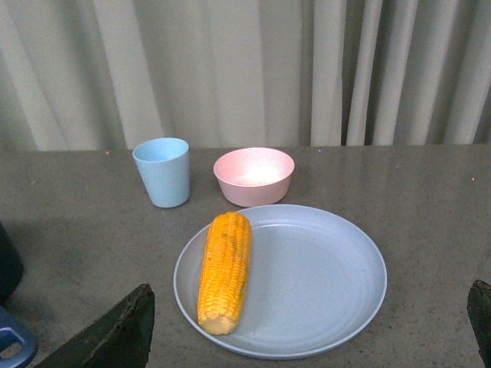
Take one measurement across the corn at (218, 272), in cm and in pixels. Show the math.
Actual span: about 4.6 cm
Opposite edges: (202, 270), (247, 276)
Apparent span = sqrt((247 - 202)^2 + (276 - 270)^2) = 45 px
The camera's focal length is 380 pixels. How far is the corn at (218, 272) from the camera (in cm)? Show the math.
Depth = focal length * actual span / apparent span = 380 * 4.6 / 45 = 38.8 cm
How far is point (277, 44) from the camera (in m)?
0.624
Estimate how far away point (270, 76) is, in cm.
65.0
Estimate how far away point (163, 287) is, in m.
0.419
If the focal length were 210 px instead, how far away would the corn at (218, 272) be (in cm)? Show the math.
Depth = focal length * actual span / apparent span = 210 * 4.6 / 45 = 21.5 cm
